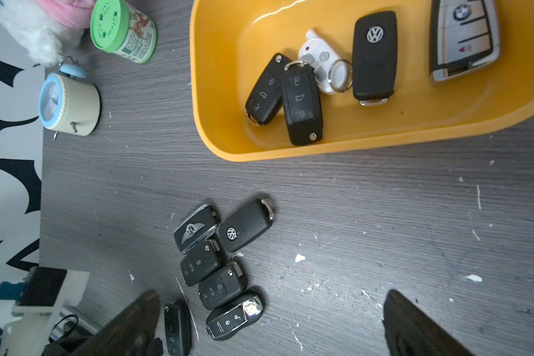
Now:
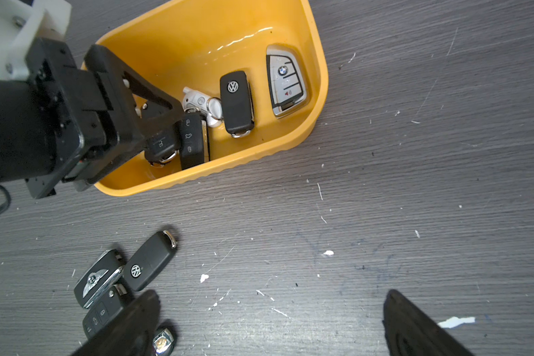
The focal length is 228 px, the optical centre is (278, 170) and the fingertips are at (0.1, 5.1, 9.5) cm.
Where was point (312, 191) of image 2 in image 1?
[466, 194]
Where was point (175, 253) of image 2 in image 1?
[272, 225]
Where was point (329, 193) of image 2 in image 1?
[493, 203]
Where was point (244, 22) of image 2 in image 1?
out of view
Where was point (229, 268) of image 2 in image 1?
[331, 257]
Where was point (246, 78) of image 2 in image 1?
[397, 23]
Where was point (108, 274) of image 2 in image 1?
[205, 228]
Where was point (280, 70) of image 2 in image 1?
[457, 11]
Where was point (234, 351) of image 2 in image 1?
[325, 340]
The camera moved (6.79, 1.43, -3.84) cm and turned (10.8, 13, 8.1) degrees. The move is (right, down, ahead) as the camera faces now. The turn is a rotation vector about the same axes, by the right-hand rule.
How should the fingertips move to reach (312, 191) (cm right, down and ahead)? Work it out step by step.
Match in image 1: (466, 194)
Lens distortion: small
With the camera's turn undone = (466, 194) rotated by (-10.8, -13, -8.1) degrees = (399, 212)
Shift in x = 399 - 312 = 87 px
Pixels from centre = 399 - 278 = 121 px
Depth = (focal length * move right - pixels from centre * move ahead) / shift = (228 * 6.79 - 121 * (-3.84)) / 87 = (1548.12 - (-464.64)) / 87 = 2012.76 / 87 = 23.1 cm
Right of the camera = (x - centre x) * depth / focal length = (312 - 278) * 23.1 / 228 = 3.4 cm
Down from the camera = (y - centre y) * depth / focal length = (191 - 170) * 23.1 / 228 = 2.1 cm
From the fingertips = (right, down, depth) - fingertips = (3.4, 2.1, 23.1) - (0.1, 5.1, 9.5) = (3.3, -3.0, 13.6) cm
Between the fingers? no
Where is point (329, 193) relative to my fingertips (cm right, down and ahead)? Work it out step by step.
Match in image 1: (493, 203)
Lens distortion: small
With the camera's turn undone = (493, 203) rotated by (-10.8, -13, -8.1) degrees = (421, 216)
Shift in x = 421 - 329 = 92 px
Pixels from centre = 421 - 278 = 143 px
Depth = (focal length * move right - pixels from centre * move ahead) / shift = (228 * 6.79 - 143 * (-3.84)) / 92 = (1548.12 - (-549.12)) / 92 = 2097.24 / 92 = 22.8 cm
Right of the camera = (x - centre x) * depth / focal length = (329 - 278) * 22.8 / 228 = 5.1 cm
Down from the camera = (y - centre y) * depth / focal length = (193 - 170) * 22.8 / 228 = 2.3 cm
From the fingertips = (right, down, depth) - fingertips = (5.1, 2.3, 22.8) - (0.1, 5.1, 9.5) = (5.0, -2.8, 13.3) cm
Between the fingers? no
